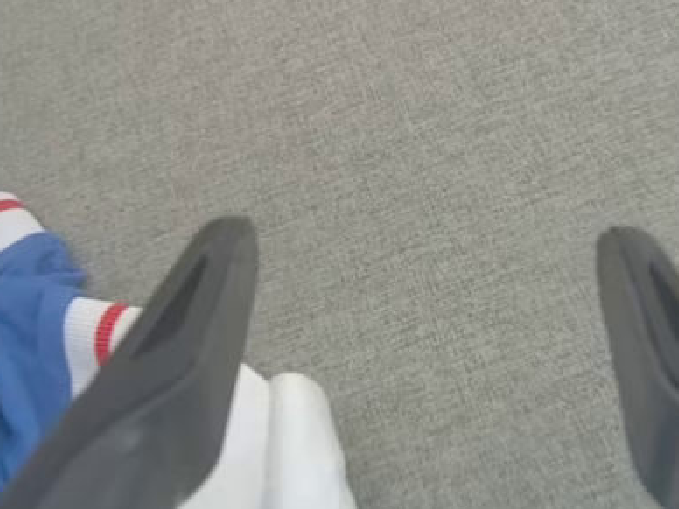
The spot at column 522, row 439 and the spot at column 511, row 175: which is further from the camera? the spot at column 511, row 175
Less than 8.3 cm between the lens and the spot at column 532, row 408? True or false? false
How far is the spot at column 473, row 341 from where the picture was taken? approximately 19.4 cm
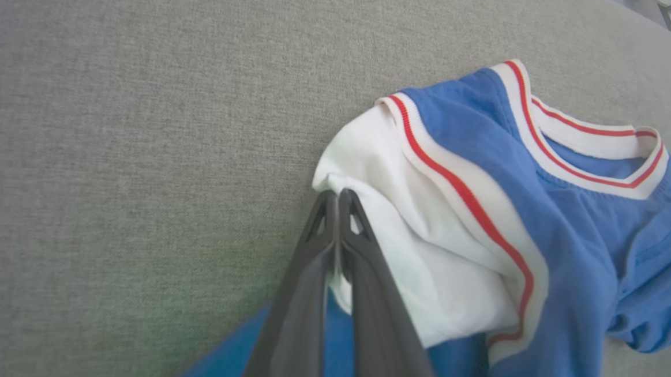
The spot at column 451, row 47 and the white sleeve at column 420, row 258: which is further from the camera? the spot at column 451, row 47
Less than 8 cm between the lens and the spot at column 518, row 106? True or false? false
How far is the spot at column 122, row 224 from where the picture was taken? approximately 10.5 cm
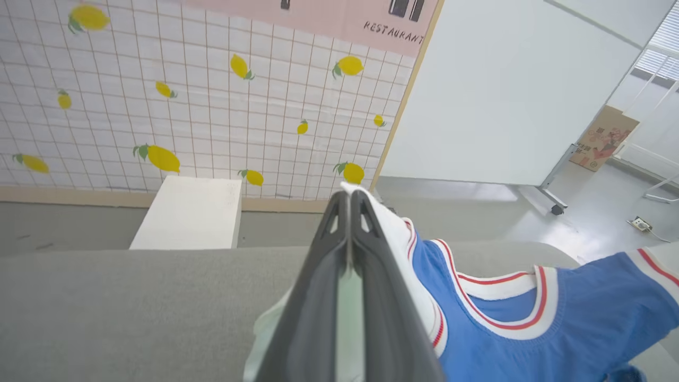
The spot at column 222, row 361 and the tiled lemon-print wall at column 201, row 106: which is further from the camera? the tiled lemon-print wall at column 201, row 106
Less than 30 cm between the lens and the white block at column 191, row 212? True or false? false
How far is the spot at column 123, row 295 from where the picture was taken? approximately 29.6 cm
